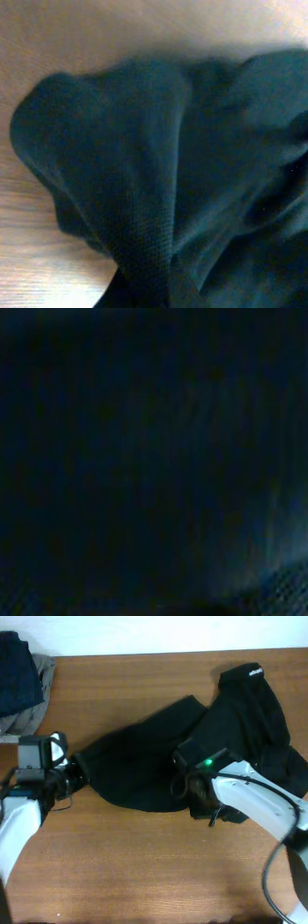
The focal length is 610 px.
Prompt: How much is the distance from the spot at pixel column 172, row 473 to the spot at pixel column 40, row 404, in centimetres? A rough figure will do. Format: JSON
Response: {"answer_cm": 3}

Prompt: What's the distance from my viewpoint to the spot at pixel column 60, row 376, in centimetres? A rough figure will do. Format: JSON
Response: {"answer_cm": 11}

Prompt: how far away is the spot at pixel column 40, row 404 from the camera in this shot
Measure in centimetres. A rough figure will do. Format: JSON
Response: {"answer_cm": 11}

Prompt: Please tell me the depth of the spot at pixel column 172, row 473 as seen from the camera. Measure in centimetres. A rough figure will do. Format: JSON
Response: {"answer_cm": 11}

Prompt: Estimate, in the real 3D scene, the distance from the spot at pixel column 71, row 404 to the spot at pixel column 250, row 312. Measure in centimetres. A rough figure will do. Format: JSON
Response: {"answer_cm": 4}

